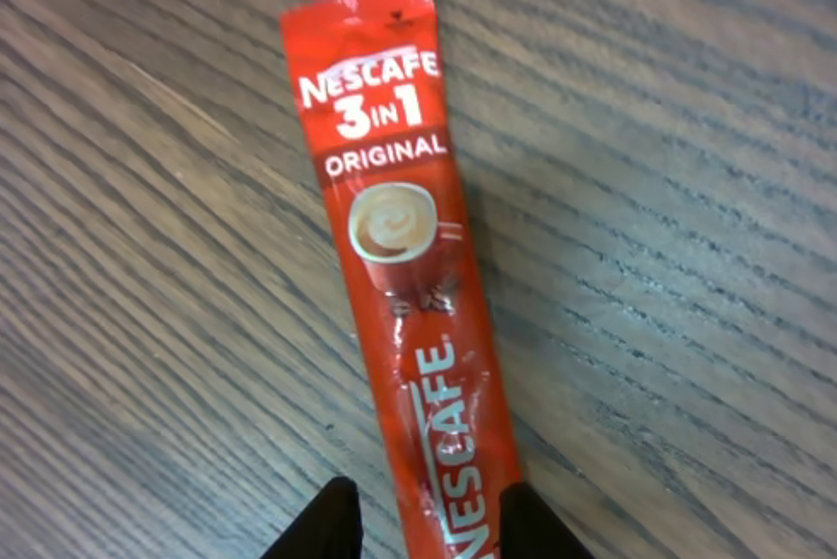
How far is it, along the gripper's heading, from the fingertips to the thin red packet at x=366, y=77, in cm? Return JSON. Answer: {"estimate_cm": 5.0}
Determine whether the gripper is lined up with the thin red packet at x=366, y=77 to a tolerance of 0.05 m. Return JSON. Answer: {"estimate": false}
